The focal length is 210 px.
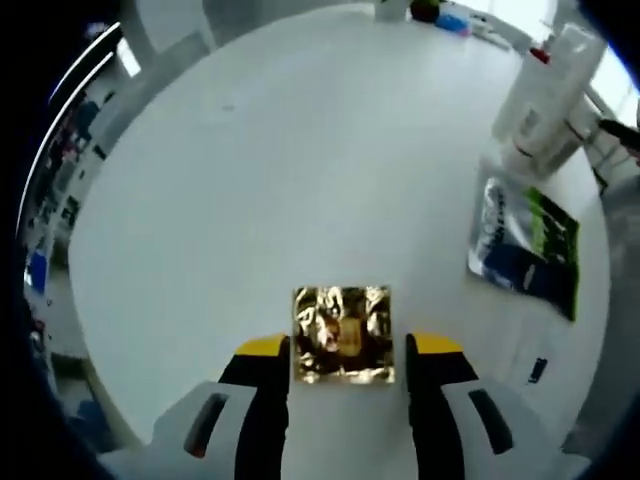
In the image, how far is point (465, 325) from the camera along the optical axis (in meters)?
0.12

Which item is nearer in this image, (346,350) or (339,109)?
(346,350)

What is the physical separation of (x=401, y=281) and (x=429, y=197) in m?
0.07

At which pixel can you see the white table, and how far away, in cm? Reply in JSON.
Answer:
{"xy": [260, 170], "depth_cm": 16.9}

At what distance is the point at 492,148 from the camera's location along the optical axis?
0.540ft

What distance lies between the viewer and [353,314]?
0.13 meters

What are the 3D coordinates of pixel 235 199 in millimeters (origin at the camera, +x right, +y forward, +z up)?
(-89, 161, 40)

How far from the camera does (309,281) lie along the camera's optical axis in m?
0.14

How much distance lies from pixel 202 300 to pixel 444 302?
0.577 feet

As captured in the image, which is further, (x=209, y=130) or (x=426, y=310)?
(x=209, y=130)

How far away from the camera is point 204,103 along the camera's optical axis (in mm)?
236

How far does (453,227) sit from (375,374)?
4.53 inches

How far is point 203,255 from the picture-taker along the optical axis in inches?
5.79

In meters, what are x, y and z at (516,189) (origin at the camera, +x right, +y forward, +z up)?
(0.167, 0.145, 0.054)

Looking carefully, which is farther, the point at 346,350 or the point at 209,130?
the point at 209,130

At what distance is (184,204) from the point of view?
166 mm

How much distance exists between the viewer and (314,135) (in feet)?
0.58

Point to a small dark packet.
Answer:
(538, 369)

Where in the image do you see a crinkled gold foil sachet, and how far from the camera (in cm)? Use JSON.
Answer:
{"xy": [342, 334], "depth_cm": 12.3}

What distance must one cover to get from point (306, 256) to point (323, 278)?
1.9cm
